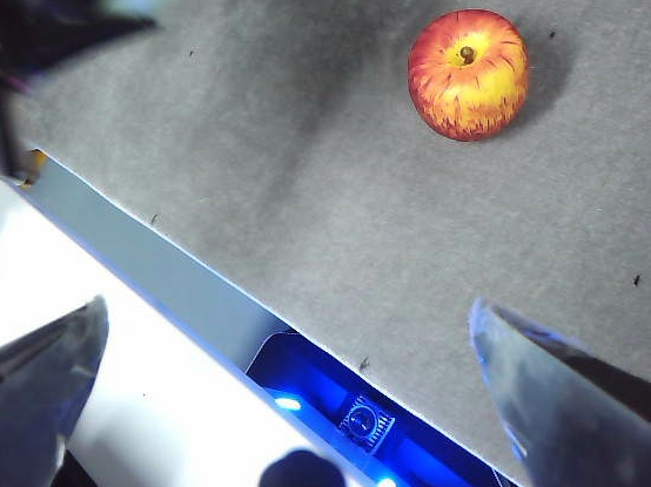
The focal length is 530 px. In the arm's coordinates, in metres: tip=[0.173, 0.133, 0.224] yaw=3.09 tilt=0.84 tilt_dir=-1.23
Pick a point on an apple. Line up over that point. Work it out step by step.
Apple: at (468, 69)
Where the gripper would land: (432, 381)
Gap right in the picture ≈ 0.047 m
Gap up in the picture ≈ 0.161 m
Picture right, in the arm's axes = (cos(yaw), sin(yaw)) = (cos(3.09), sin(3.09)) = (-0.999, 0.052)
Picture up, in the arm's axes = (-sin(yaw), cos(yaw)) = (-0.052, -0.999)
Move = gap right × picture right + gap up × picture up = 0.047 × (-0.999, 0.052) + 0.161 × (-0.052, -0.999) = (-0.055, -0.158) m
New position = tip + move = (0.173, 0.133) + (-0.055, -0.158) = (0.118, -0.025) m
Length of the move = √((-0.055)² + (-0.158)²) = 0.167 m
Lined up before moving (within 0.02 m)? 0.167 ≥ 0.02, so no
